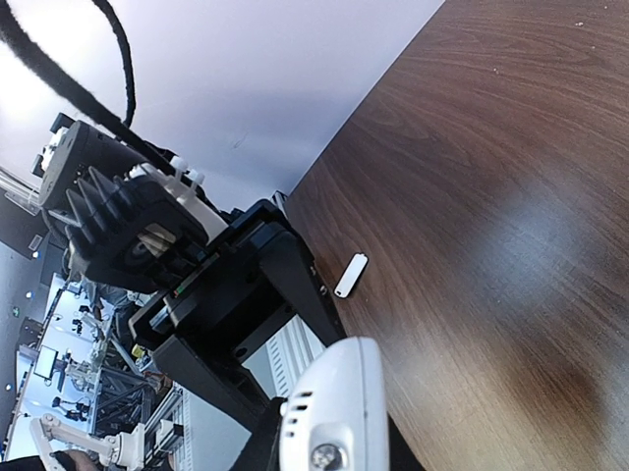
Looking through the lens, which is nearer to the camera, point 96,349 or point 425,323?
point 425,323

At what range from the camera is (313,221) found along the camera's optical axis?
22.92 inches

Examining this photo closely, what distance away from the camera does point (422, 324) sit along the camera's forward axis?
0.319 m

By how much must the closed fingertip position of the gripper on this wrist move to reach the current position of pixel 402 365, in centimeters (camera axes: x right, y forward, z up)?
(8.2, 22.1, -7.9)

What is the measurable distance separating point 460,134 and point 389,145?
134 mm

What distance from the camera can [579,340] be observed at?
190 millimetres

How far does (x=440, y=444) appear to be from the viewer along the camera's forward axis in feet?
0.784

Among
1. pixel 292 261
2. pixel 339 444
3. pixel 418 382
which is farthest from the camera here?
pixel 418 382

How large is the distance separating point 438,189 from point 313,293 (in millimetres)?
290

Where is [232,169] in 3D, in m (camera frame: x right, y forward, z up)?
(-0.189, 0.701, 0.140)

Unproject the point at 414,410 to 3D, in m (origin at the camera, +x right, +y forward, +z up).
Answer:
(0.090, 0.277, -0.168)

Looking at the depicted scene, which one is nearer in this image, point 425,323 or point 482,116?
point 425,323

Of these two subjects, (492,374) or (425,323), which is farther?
(425,323)

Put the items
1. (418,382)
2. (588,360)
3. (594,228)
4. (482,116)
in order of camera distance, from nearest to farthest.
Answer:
1. (588,360)
2. (594,228)
3. (418,382)
4. (482,116)

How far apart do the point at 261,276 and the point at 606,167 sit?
0.300 meters

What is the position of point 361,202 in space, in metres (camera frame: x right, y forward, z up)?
(0.062, 0.493, 0.046)

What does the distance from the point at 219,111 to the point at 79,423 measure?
3579 millimetres

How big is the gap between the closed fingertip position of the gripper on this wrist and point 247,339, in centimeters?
9.5

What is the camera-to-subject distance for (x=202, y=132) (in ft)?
2.101

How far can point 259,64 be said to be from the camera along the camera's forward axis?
1.927 feet

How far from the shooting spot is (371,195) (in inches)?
18.85

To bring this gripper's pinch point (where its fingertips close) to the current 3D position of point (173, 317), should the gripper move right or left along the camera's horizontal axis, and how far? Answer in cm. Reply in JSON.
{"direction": "left", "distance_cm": 7.1}

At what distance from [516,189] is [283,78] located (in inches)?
19.51

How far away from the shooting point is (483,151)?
0.345m

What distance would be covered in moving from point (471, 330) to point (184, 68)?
64.0cm

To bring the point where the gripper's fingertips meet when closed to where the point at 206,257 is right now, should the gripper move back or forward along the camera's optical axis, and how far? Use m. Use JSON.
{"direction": "forward", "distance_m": 0.062}

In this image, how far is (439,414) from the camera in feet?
0.837
